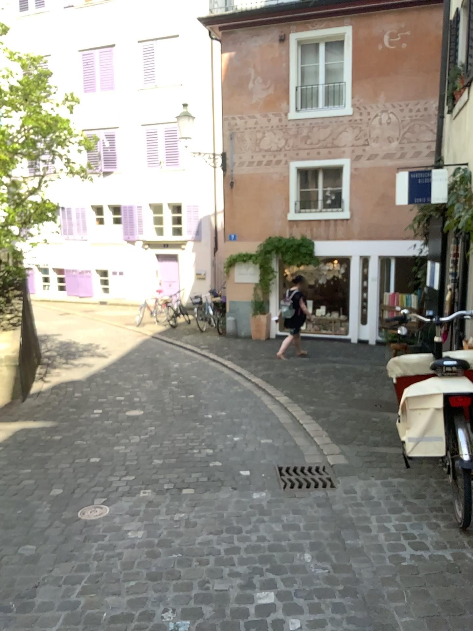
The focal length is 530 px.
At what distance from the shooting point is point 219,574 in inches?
99.8

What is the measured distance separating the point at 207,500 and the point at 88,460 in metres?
1.26

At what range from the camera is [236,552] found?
2740mm

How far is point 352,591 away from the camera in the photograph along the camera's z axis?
236cm

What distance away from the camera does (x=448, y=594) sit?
232cm

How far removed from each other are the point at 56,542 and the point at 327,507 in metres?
1.59

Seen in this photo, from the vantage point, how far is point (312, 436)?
471cm

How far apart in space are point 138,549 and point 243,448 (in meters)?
1.72

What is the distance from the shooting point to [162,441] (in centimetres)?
462

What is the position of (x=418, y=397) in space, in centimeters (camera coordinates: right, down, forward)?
(96, 44, 279)

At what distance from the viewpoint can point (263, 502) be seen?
11.0 ft

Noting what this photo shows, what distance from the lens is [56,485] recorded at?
3.71m

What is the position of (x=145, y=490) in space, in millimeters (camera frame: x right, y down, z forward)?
(-622, 1194, 3572)

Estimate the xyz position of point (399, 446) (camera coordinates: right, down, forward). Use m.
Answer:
(1.30, 1.06, 4.24)

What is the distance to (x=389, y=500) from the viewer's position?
130 inches
